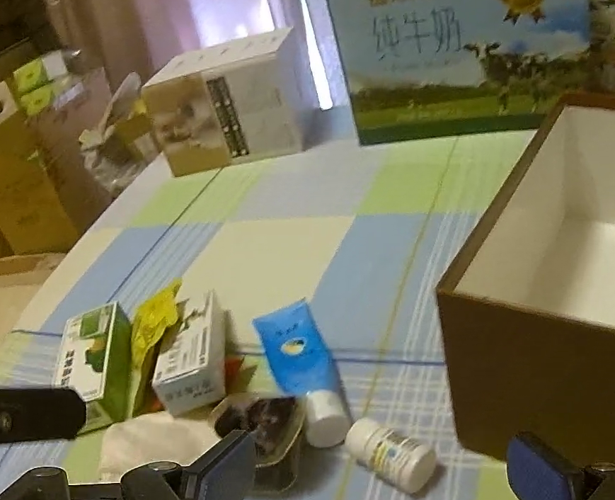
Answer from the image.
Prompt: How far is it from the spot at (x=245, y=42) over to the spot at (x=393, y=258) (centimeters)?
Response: 39.0

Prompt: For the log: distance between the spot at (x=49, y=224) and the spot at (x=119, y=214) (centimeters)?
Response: 71.8

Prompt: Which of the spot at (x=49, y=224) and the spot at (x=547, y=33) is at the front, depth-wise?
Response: spot at (x=547, y=33)

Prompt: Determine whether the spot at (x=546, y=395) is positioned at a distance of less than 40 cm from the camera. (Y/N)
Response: Y

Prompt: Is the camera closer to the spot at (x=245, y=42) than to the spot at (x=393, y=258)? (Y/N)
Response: N

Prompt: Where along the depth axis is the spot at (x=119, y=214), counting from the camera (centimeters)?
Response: 66.2

